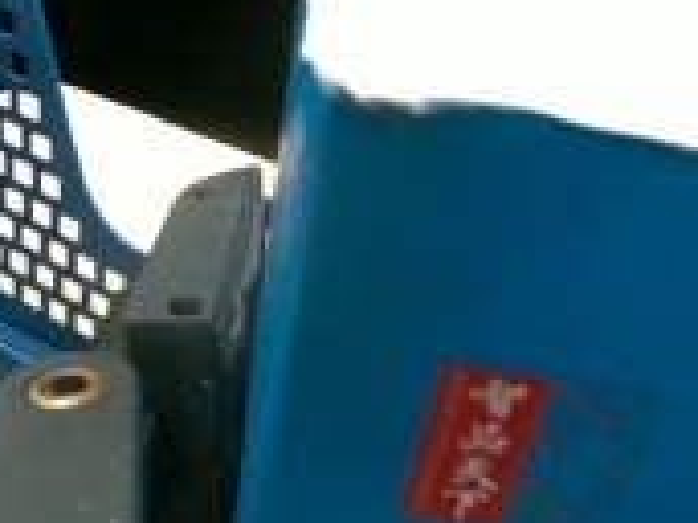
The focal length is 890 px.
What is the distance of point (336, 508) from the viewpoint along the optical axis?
67 millimetres

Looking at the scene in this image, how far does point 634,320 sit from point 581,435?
1.0cm

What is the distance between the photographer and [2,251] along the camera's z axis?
44.5 centimetres

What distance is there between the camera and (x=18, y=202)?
16.75 inches

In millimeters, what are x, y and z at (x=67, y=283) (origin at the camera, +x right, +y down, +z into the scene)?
(-141, 11, 440)

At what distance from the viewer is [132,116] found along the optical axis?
27.22 inches

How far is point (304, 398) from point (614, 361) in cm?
2.0

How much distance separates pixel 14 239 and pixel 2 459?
1.301 ft

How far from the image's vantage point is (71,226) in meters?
0.414

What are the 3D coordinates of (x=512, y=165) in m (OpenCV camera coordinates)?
(0.009, -0.005, 0.049)

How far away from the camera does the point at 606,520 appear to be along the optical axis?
65mm

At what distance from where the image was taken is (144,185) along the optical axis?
612mm

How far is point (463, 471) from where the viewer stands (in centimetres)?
6.4

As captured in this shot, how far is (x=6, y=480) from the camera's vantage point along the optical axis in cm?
6.5

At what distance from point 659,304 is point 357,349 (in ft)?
0.061

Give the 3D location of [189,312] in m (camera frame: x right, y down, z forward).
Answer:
(-0.015, 0.005, 0.083)
